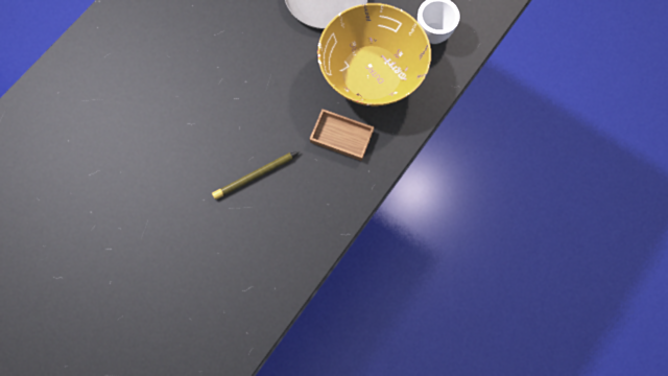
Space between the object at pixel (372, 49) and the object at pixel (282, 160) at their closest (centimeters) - 10 cm
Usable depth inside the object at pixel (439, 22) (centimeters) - 5 cm
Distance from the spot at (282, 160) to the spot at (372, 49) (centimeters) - 23 cm
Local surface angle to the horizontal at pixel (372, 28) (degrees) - 57 degrees
